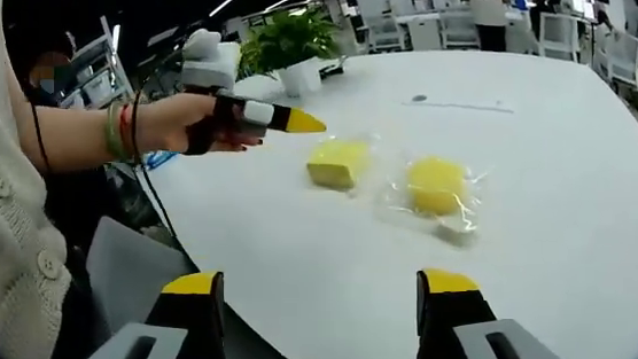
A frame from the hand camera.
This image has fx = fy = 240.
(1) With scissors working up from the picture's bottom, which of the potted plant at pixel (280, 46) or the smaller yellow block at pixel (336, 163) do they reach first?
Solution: the smaller yellow block
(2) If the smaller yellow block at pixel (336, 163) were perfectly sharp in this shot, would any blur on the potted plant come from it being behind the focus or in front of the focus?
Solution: behind the focus
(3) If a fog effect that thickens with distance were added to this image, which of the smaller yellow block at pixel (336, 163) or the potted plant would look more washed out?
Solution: the potted plant
